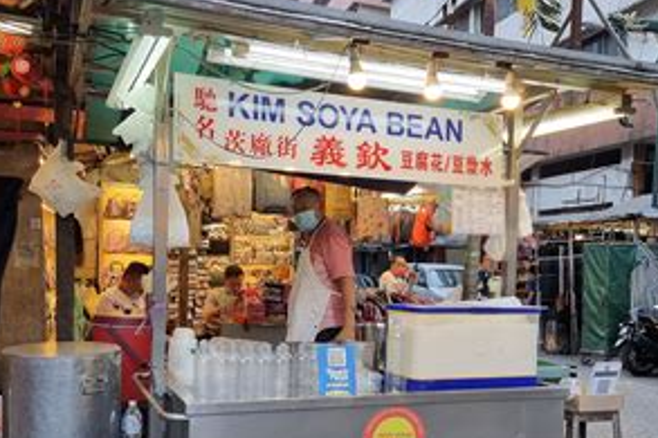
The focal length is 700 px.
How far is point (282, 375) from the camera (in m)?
3.750
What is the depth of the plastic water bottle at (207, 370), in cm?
361.5
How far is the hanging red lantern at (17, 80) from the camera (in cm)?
577.7
